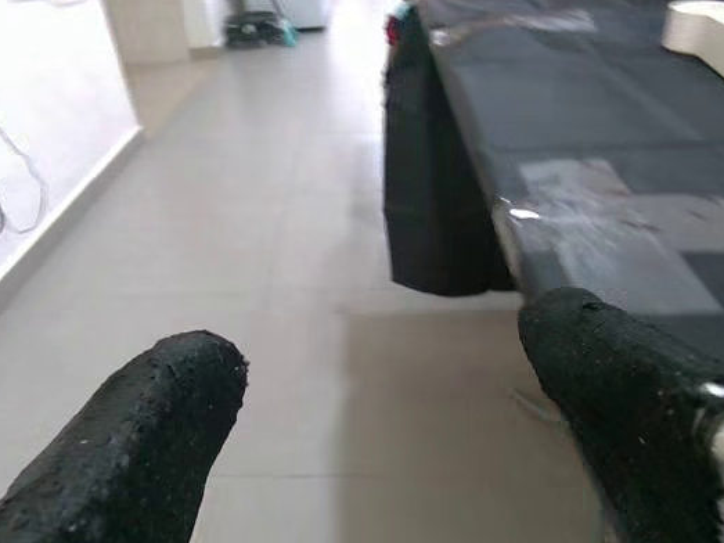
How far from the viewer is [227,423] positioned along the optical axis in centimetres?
9.7

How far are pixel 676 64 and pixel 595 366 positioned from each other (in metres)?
0.47

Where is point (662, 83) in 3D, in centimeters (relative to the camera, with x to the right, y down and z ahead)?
(22.5, -14.0, 41.8)

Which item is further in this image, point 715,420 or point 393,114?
point 393,114

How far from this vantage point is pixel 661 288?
22.0 centimetres

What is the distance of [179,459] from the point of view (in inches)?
2.94

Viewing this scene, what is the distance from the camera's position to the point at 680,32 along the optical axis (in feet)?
1.57

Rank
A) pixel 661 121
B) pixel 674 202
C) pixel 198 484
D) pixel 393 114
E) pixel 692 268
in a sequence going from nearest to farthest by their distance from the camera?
1. pixel 198 484
2. pixel 692 268
3. pixel 674 202
4. pixel 661 121
5. pixel 393 114

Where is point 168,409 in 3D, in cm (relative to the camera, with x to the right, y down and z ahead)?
(-2.6, 1.8, 7.4)

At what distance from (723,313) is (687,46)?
14.49 inches

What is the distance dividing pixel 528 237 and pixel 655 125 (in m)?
0.17

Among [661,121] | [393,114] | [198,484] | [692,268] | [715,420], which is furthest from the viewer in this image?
[393,114]

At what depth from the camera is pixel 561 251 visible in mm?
246

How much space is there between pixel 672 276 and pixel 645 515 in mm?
181

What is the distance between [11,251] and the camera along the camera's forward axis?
4.610ft

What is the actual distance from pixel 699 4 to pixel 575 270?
395 millimetres

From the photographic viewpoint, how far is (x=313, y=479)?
91.2cm

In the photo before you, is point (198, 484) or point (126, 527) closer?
point (126, 527)

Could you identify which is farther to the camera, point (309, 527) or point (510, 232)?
point (309, 527)

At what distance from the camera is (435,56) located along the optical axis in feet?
1.80

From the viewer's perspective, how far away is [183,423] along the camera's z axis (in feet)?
0.26

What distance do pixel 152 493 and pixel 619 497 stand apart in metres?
0.06

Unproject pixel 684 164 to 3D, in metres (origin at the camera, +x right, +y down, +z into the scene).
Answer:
(0.180, -0.060, 0.311)
